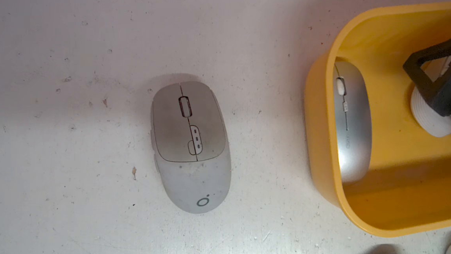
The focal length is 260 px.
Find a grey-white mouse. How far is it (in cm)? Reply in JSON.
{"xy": [188, 130], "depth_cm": 21.1}
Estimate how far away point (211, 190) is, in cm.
22.4
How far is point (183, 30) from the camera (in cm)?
23.9
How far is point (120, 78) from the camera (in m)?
0.233
